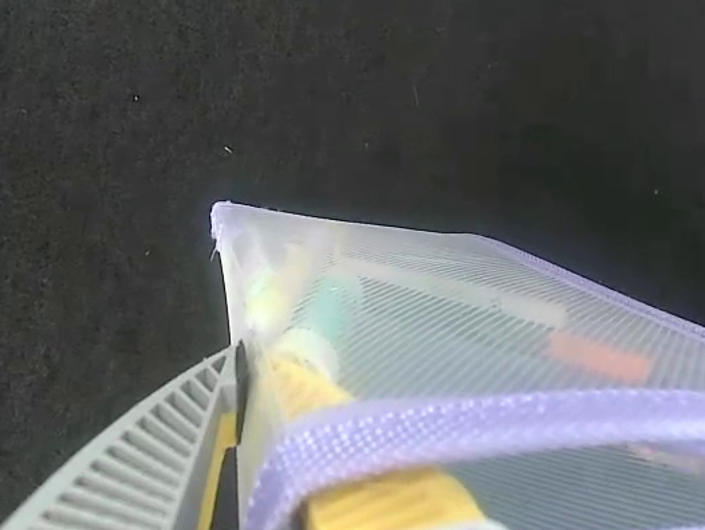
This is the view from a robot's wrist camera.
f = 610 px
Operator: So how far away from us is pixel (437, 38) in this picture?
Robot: Roughly 0.292 metres.
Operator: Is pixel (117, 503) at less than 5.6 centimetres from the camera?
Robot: No.
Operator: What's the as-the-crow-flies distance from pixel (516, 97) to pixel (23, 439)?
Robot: Roughly 0.278 metres.
